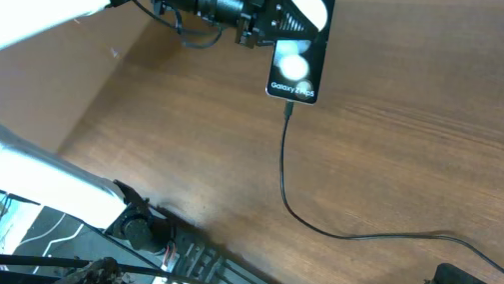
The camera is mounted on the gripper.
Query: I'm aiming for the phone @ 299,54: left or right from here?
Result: With respect to the fingers, the phone @ 299,54 is located on the right.
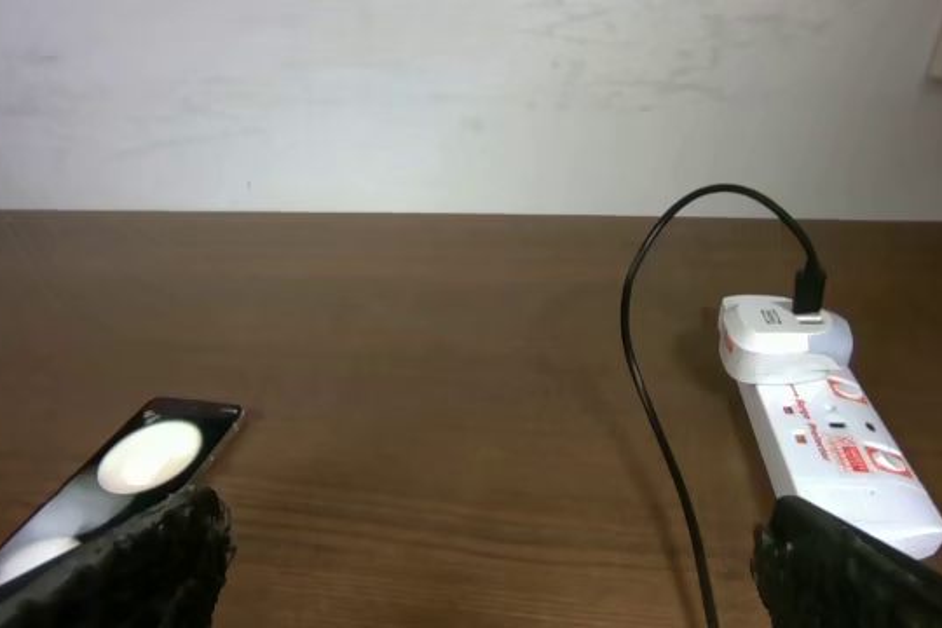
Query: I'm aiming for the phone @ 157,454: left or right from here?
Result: With respect to the fingers, the phone @ 157,454 is located on the left.
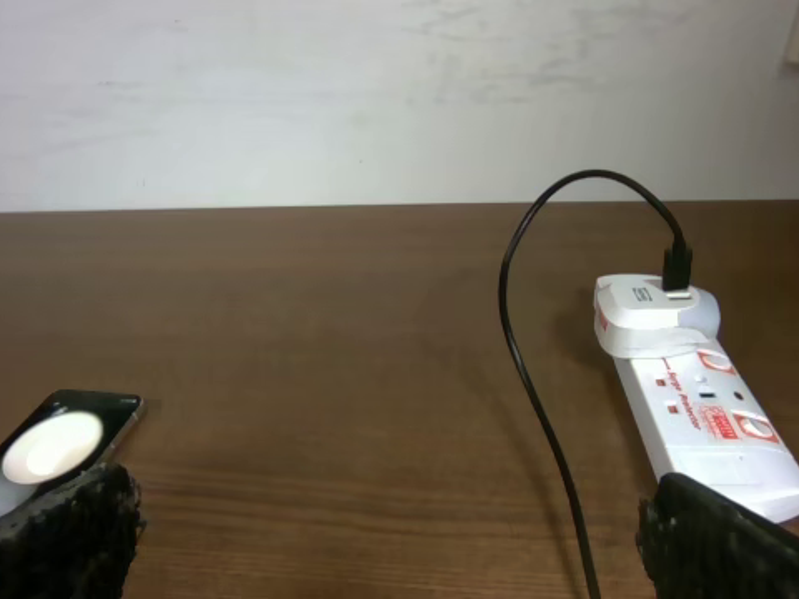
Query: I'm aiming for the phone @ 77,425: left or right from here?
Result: With respect to the fingers, the phone @ 77,425 is located on the left.
